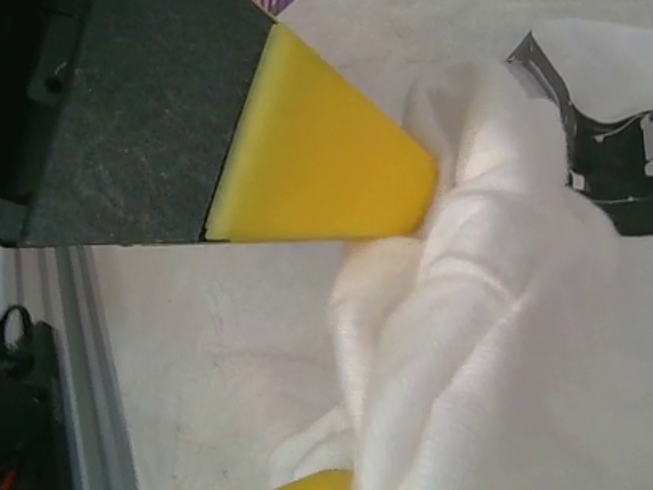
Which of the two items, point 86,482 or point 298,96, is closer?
point 298,96

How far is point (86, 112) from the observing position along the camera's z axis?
0.337ft

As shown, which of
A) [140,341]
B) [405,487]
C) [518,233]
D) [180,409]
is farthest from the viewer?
[140,341]

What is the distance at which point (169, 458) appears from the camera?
0.352m

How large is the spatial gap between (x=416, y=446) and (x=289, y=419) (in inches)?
10.20

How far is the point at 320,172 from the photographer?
0.102m

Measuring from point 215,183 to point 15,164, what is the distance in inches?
1.66

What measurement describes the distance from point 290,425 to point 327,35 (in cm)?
35.0

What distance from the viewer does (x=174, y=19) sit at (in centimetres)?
9.9

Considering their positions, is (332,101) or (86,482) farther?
(86,482)

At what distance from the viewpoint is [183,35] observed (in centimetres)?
9.9

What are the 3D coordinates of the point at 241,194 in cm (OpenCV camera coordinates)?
(-1.3, -0.8, 9.8)

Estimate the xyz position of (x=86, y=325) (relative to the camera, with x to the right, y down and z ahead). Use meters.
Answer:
(-0.181, 0.062, 0.487)

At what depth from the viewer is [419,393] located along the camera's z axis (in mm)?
74

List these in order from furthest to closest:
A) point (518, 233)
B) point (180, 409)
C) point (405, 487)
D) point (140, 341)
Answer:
1. point (140, 341)
2. point (180, 409)
3. point (518, 233)
4. point (405, 487)

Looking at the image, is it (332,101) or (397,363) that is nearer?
(397,363)

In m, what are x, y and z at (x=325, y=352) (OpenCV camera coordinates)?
(0.000, 0.057, 0.330)

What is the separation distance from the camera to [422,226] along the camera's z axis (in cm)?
11.3

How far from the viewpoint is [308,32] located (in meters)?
0.563

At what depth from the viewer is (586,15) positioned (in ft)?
1.205

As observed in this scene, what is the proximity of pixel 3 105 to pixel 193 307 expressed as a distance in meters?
0.316

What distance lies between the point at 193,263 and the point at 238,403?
0.136 metres
